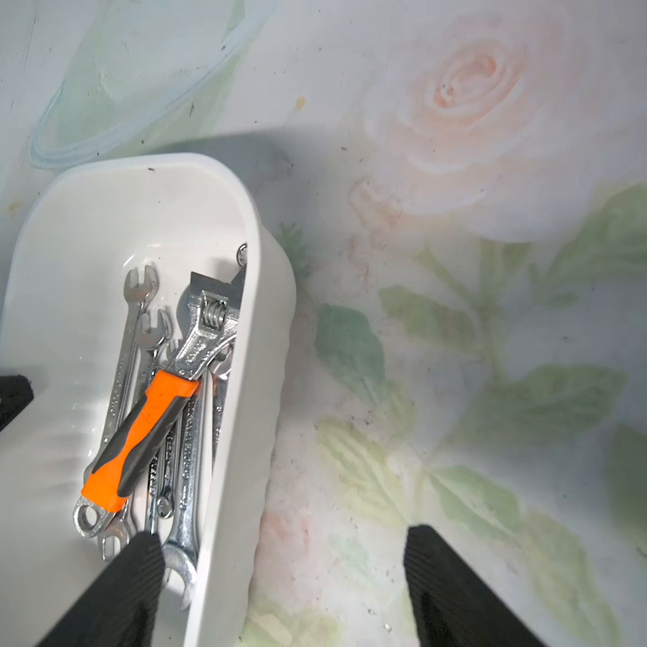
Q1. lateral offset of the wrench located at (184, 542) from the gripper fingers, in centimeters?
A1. Just about 5.2 centimeters left.

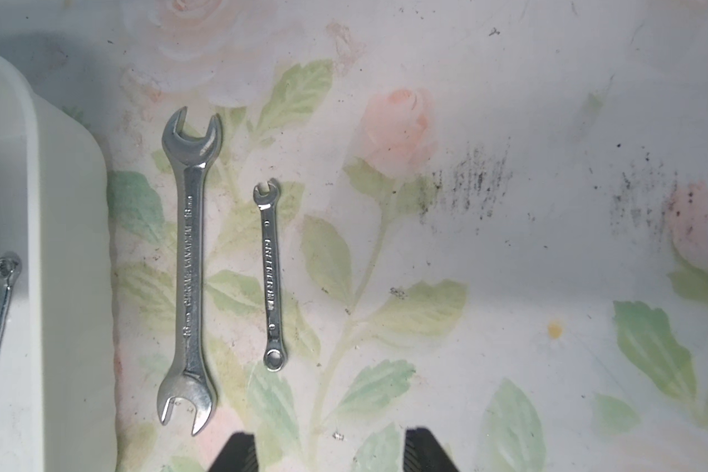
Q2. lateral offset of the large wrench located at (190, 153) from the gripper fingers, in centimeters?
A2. Just about 7.7 centimeters left.

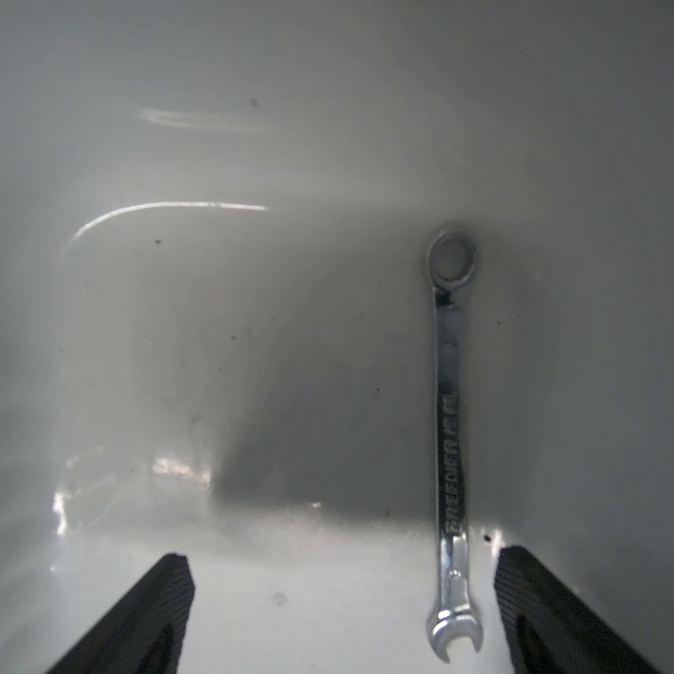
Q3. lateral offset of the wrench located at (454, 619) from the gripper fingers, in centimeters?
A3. Just about 3.9 centimeters right.

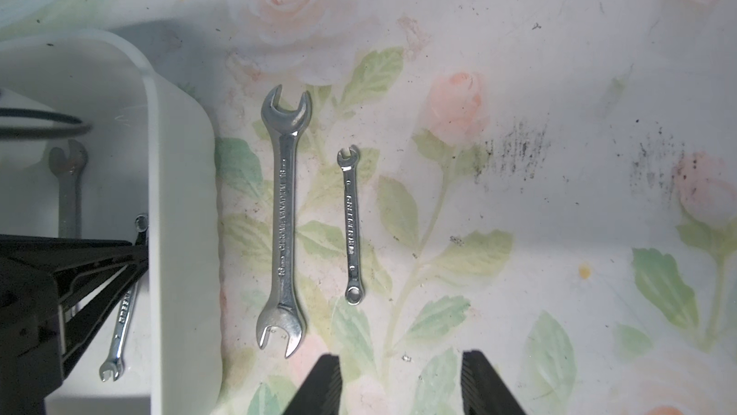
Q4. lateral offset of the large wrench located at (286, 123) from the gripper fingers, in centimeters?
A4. Just about 7.6 centimeters left.

